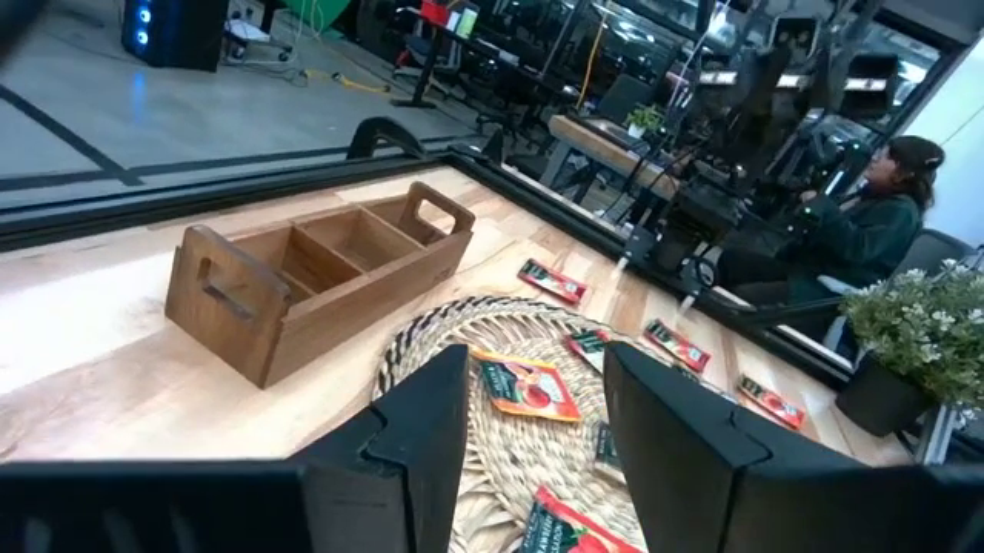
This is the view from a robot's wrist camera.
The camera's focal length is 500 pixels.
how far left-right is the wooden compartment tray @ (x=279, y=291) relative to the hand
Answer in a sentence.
To be in line with the wooden compartment tray @ (x=279, y=291), the fingertips should slide 121 mm to the left.
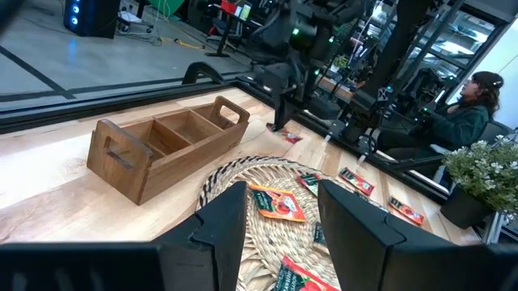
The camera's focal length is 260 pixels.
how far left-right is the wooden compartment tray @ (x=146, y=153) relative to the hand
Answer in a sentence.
To be in line with the wooden compartment tray @ (x=146, y=153), the fingertips should slide 121 mm to the left.
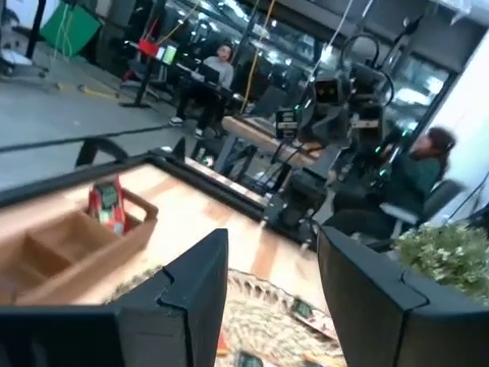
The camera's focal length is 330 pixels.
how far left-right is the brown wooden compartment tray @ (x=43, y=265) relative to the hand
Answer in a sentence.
To be in line with the brown wooden compartment tray @ (x=43, y=265), the fingertips should slide 219 mm to the left.
